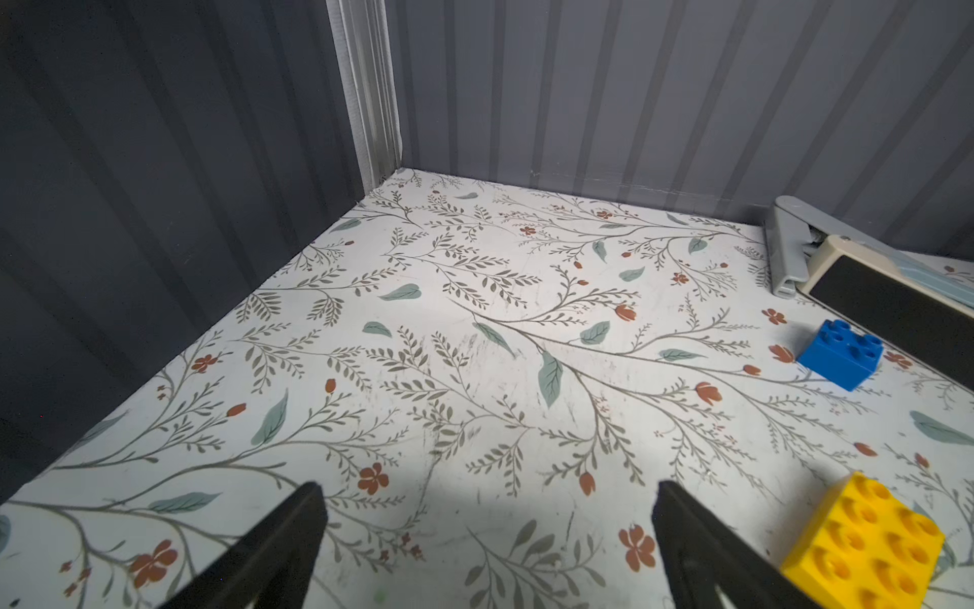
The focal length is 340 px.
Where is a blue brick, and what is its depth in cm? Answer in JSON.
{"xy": [843, 353], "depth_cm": 21.5}
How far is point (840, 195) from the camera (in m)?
0.363
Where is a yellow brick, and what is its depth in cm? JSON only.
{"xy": [860, 561], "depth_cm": 13.8}
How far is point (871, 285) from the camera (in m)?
0.247
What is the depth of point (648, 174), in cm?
39.7
